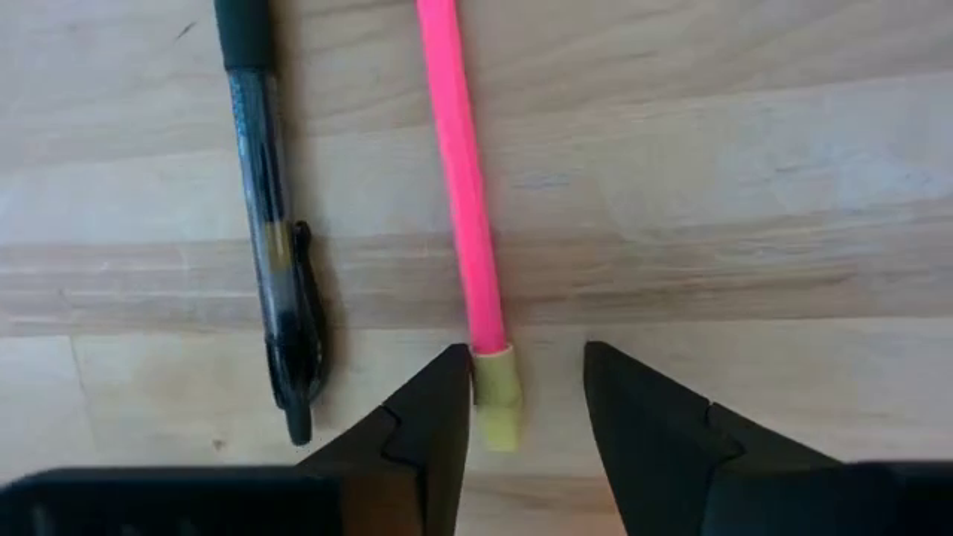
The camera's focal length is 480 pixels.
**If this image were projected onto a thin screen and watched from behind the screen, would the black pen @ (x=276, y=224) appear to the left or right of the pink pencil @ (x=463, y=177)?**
right

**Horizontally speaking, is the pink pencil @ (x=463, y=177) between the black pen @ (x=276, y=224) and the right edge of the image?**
yes

